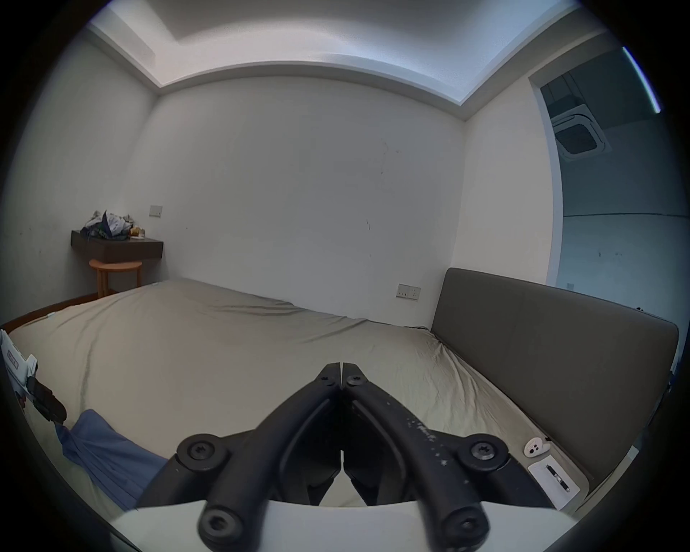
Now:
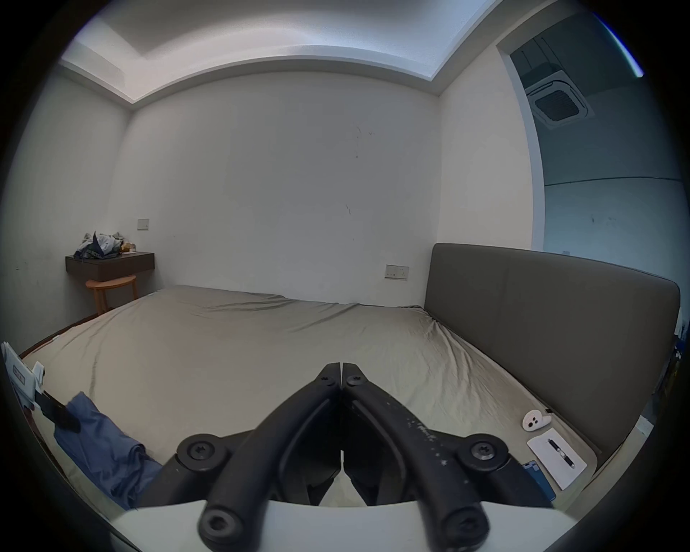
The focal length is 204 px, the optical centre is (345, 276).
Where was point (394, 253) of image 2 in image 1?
[407, 273]
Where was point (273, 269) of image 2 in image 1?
[285, 275]
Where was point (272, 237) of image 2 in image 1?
[288, 242]
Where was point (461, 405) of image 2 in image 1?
[468, 430]
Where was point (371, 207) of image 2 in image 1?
[390, 224]
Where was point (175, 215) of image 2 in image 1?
[190, 206]
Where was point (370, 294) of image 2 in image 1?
[379, 311]
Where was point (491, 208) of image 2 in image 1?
[509, 239]
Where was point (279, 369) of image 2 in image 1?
[290, 382]
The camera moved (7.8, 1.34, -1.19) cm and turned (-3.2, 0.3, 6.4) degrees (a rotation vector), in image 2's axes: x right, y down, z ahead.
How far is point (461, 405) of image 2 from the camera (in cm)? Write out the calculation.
Same point in image 1: (468, 430)
Lens distortion: too large to triangulate
Depth by eye ~ 47.8 cm
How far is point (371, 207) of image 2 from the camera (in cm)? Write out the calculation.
Same point in image 1: (390, 224)
Lens distortion: small
Without the rotation = (390, 224) rotated by (3.2, -0.3, -6.4) degrees = (383, 207)
Shift in x = 383 - 371 = 12 px
Pixels from centre = 383 - 345 = 38 px
Depth = (focal length * move right - pixels from centre * move ahead) / shift = (204 * 7.8 - 38 * (-1.19)) / 12 = (1591.2 - (-45.22)) / 12 = 1636.42 / 12 = 136.4 cm
